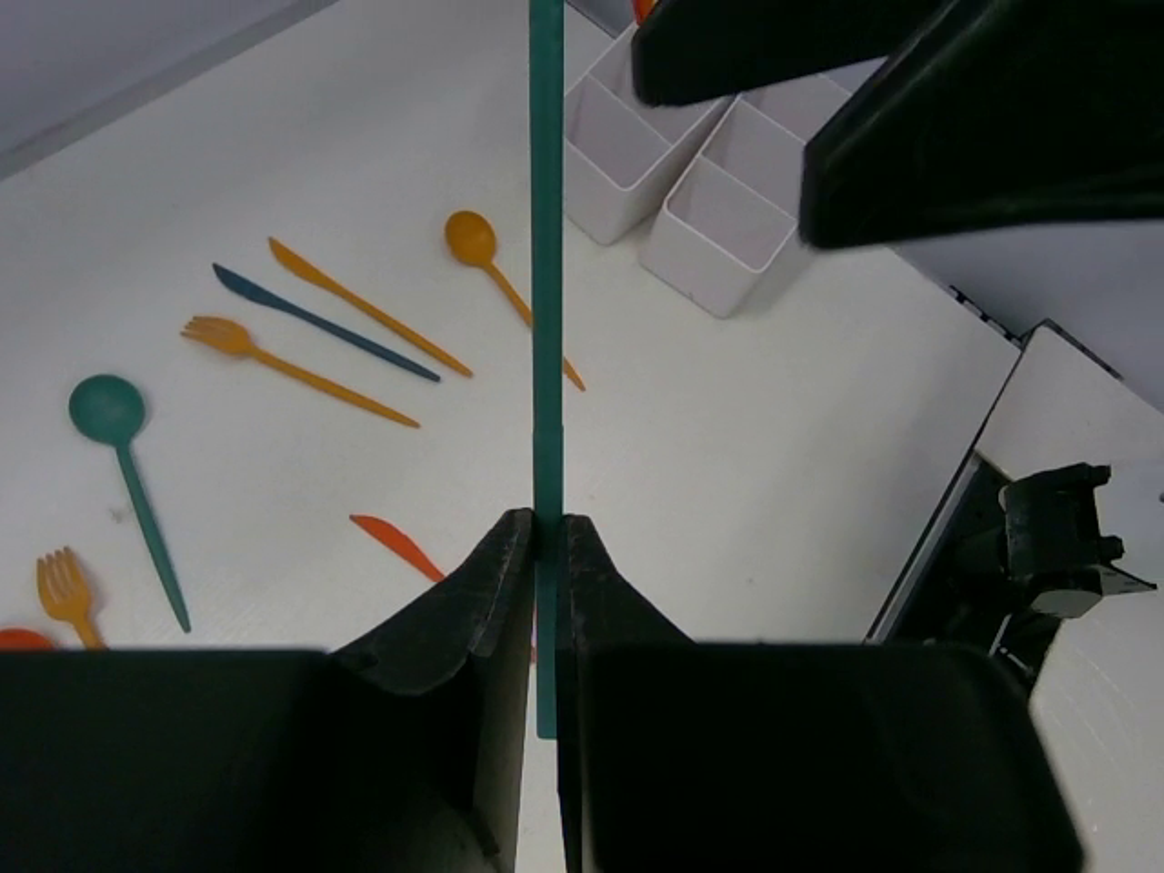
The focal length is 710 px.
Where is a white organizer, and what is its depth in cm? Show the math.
Position in the image: (724, 226)
Edge pixels: (690, 297), (839, 85)
Apparent size = sqrt((839 - 690)^2 + (297 - 85)^2) = 259 px
Actual size ≈ 19.7 cm
Depth = focal length * actual size / apparent size = 710 * 19.7 / 259 = 54.0 cm
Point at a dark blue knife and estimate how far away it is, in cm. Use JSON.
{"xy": [237, 282], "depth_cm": 51.7}
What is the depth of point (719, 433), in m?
0.559
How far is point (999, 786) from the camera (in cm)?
3.0
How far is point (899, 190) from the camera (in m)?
0.079
